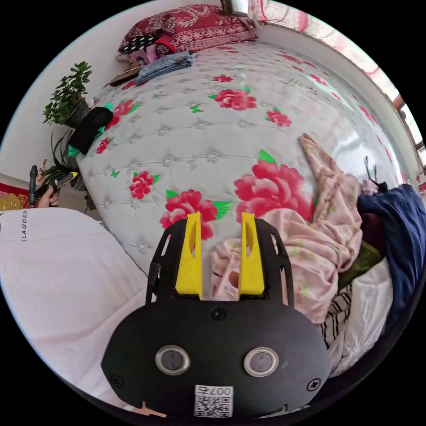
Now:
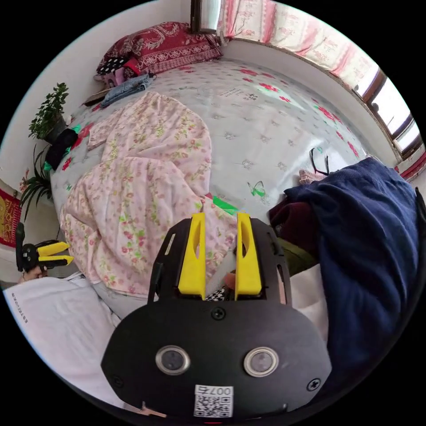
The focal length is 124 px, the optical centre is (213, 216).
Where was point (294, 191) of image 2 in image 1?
[364, 201]
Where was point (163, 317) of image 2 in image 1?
on the gripper
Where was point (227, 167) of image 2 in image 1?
[319, 170]
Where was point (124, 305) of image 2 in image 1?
hidden
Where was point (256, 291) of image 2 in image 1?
on the gripper
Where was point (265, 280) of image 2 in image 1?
on the gripper
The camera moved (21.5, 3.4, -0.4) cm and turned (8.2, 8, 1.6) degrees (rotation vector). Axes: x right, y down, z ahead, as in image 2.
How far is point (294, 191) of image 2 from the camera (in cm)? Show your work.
In image 1: (364, 201)
Lens distortion: too large to triangulate
Estimated depth ≈ 26.3 cm
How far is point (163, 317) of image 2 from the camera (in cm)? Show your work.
In image 1: it moves with the camera, so can't triangulate
Estimated depth ≈ 4.1 cm
